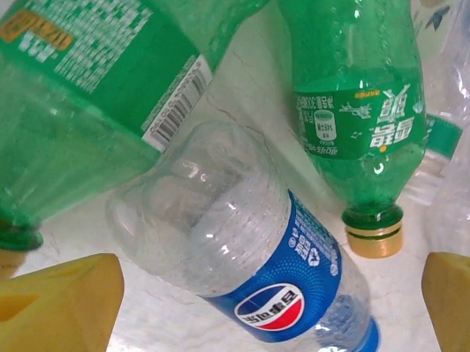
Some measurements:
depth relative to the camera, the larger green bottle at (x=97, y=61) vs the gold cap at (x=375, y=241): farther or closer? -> closer
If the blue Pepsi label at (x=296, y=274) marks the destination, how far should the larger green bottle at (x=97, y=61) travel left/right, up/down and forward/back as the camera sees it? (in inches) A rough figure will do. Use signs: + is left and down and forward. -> -2, 3, 2
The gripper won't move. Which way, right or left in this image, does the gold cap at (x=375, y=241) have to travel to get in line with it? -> left
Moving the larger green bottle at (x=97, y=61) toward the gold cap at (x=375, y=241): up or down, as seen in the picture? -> down
